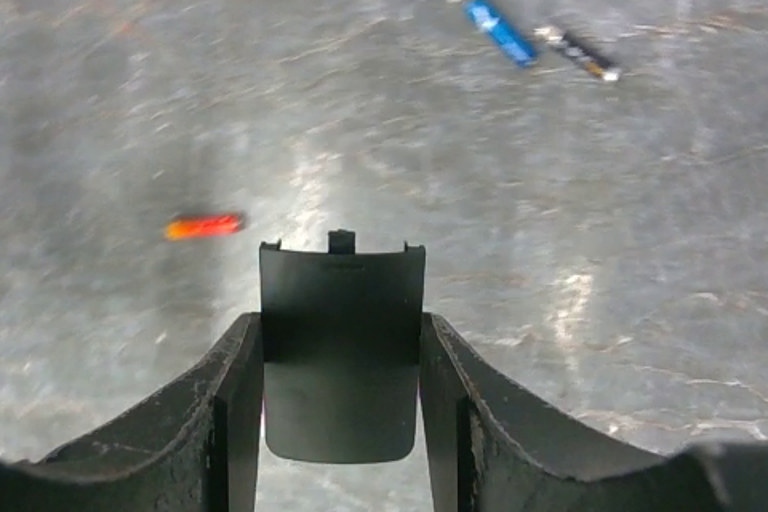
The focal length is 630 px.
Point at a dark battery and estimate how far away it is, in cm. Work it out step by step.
Location: (562, 40)
Edge pixels: (539, 27), (619, 77)
Size in pixels = sqrt((619 - 539)^2 + (77 - 27)^2) = 94 px
Physical size ≈ 4.5 cm
Depth = focal length * physical size / size in pixels = 630 * 4.5 / 94 = 30.2 cm
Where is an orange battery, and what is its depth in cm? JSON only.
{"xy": [216, 224], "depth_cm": 34.8}
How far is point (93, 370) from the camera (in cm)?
38.8
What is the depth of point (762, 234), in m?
0.29
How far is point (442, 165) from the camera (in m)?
0.32
